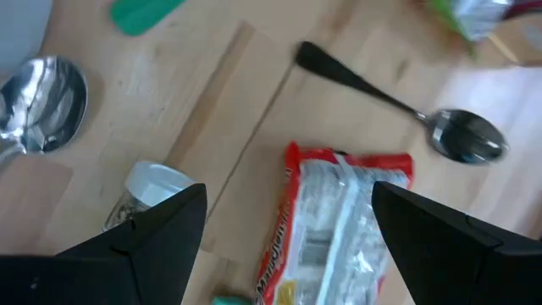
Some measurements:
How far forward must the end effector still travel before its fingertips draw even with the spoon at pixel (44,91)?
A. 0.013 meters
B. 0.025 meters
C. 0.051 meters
C.
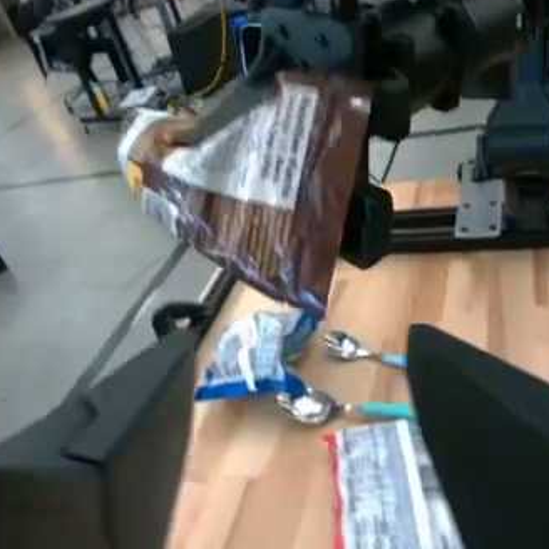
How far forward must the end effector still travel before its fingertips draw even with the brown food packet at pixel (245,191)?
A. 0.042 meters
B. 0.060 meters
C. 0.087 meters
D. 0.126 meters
C.
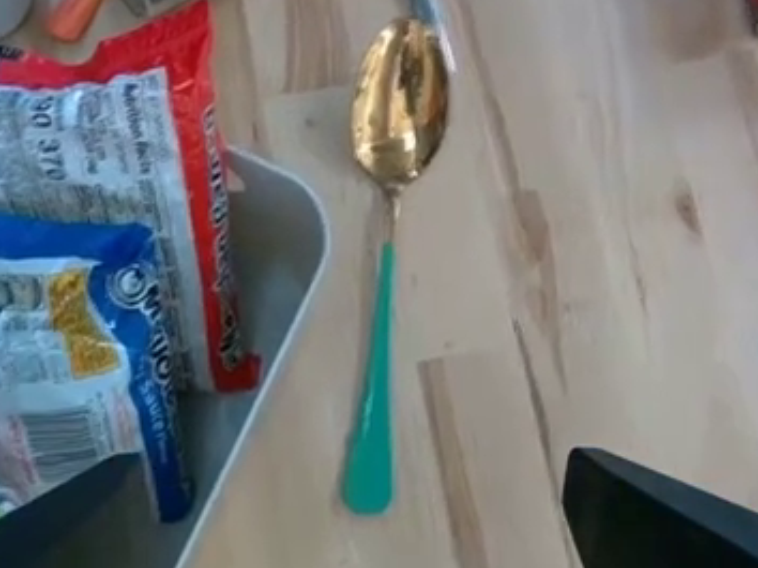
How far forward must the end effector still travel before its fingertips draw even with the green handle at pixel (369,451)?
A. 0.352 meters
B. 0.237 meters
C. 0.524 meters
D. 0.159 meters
D.
